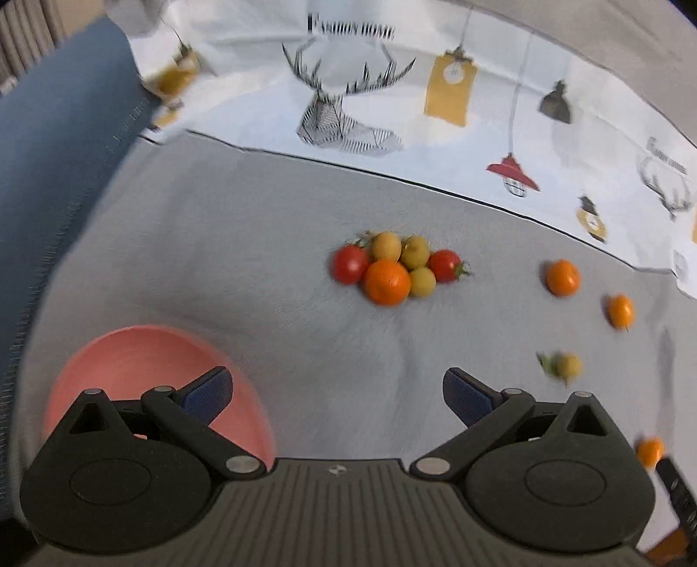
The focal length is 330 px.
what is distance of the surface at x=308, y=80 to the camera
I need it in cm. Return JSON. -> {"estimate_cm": 38}
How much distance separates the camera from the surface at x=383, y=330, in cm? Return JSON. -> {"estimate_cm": 26}
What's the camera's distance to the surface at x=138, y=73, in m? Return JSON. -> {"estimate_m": 0.28}
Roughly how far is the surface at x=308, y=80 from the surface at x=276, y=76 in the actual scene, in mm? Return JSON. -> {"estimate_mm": 49}
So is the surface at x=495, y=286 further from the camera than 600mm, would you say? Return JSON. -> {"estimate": false}
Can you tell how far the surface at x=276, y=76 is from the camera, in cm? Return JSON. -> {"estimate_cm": 38}
